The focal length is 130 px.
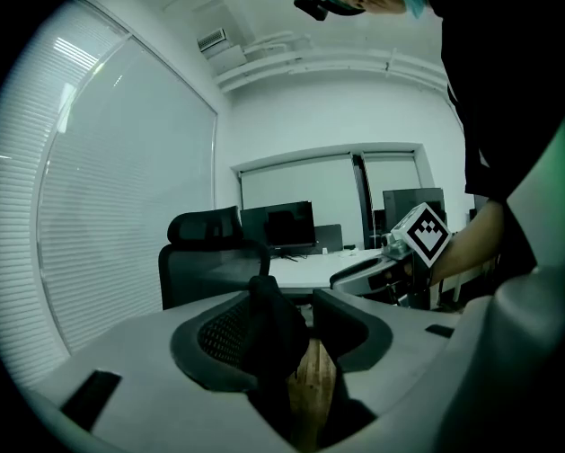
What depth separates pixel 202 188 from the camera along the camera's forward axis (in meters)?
1.110

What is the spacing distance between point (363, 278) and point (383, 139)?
173.5 centimetres

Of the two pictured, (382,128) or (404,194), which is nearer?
(404,194)

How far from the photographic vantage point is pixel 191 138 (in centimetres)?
95.1

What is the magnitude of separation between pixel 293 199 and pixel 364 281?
1.426m

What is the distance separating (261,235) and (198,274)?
75.4cm

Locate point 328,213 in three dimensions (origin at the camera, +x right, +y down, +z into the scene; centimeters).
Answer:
(50.6, -14.4, 145.6)

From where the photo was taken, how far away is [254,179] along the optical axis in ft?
5.388

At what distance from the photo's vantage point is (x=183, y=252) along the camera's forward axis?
1.729 feet

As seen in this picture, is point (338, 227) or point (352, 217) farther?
point (352, 217)

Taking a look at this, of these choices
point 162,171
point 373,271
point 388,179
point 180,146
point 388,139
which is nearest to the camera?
point 373,271

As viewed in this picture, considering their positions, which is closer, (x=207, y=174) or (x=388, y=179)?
(x=207, y=174)

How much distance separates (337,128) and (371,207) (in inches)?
38.52

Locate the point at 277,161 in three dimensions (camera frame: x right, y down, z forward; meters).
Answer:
(-0.065, -0.773, 1.519)

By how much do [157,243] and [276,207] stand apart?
910 mm

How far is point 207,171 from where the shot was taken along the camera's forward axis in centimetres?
117.9

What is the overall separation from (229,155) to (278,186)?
2.432 ft

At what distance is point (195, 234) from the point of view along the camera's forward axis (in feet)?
1.756

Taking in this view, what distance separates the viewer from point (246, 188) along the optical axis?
1.671 meters

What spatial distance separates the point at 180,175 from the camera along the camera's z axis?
0.861 metres

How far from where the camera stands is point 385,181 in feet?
4.402

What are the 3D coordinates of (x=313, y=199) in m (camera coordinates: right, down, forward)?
(0.352, -0.298, 1.488)

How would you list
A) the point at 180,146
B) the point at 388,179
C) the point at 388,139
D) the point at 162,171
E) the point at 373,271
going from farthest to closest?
1. the point at 388,179
2. the point at 388,139
3. the point at 180,146
4. the point at 162,171
5. the point at 373,271
